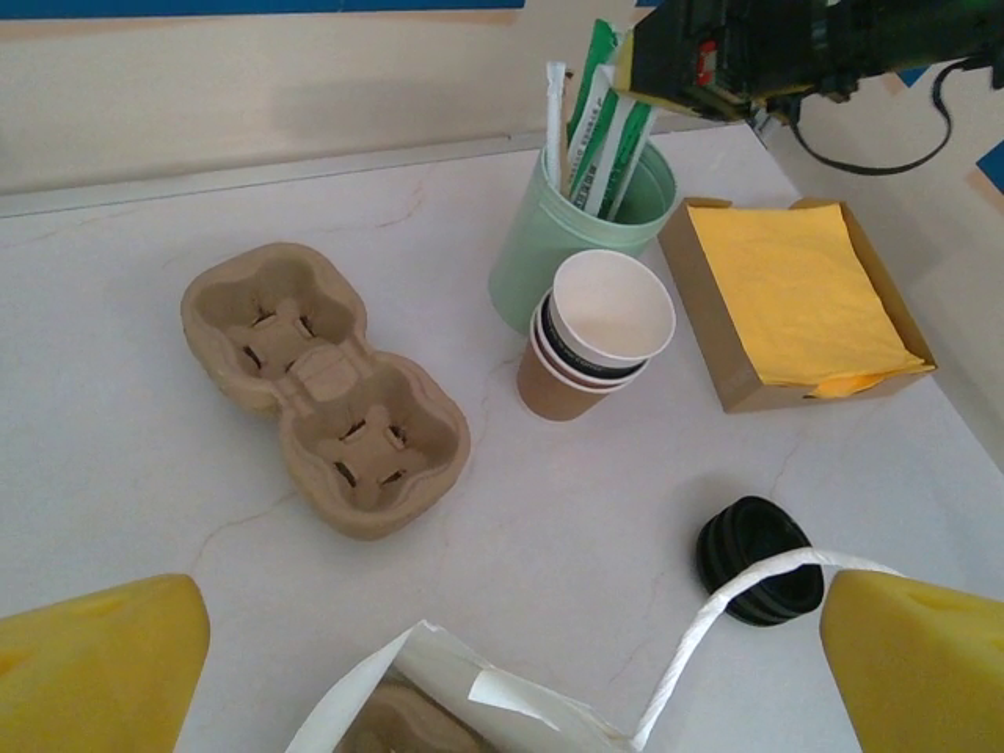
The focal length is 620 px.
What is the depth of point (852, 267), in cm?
63.5
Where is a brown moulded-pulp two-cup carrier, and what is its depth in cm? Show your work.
Position in the image: (374, 440)
Edge pixels: (218, 265), (429, 506)
Size in the image = √((429 − 218)² + (506 − 265)²) = 320 px
Real size ≈ 21.5 cm
Depth = focal length × real size ÷ size in the image = 620 × 21.5 ÷ 320 = 41.7 cm
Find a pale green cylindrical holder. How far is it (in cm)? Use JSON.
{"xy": [549, 231], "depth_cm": 44.0}
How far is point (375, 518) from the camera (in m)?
0.361
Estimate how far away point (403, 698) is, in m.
0.353
